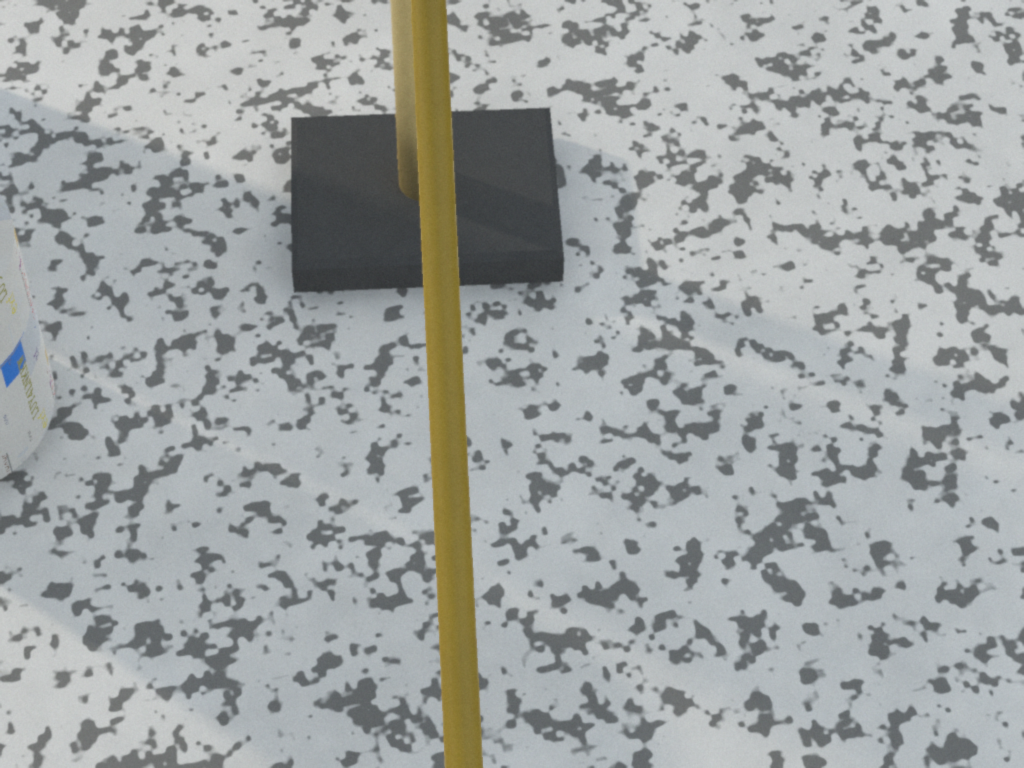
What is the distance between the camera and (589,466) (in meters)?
0.669

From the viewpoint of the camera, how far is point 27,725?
0.619 meters

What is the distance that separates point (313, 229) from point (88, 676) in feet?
0.510

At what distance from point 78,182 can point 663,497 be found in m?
0.215

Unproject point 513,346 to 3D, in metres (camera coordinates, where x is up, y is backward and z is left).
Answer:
(0.011, -0.694, 0.000)

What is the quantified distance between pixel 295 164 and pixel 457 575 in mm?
347

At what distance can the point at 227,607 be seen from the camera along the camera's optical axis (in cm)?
64.0

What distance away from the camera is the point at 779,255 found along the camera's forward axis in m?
0.716

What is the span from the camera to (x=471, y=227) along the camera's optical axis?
0.702 m

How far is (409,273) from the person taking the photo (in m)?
0.699

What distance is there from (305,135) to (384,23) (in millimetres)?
69

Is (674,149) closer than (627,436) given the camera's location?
No

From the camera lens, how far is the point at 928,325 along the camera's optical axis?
0.700 meters

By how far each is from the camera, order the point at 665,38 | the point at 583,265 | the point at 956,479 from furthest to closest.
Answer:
the point at 665,38
the point at 583,265
the point at 956,479

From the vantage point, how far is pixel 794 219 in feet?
2.376

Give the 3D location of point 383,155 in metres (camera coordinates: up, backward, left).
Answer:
(0.071, -0.718, 0.040)

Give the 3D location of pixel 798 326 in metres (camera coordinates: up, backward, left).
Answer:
(0.017, -0.699, -0.086)

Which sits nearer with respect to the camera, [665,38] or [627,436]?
[627,436]

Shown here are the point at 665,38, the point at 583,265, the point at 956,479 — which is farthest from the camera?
the point at 665,38

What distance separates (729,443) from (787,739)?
9.6cm

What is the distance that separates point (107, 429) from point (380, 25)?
0.591ft

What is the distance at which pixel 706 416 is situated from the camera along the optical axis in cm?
68.0
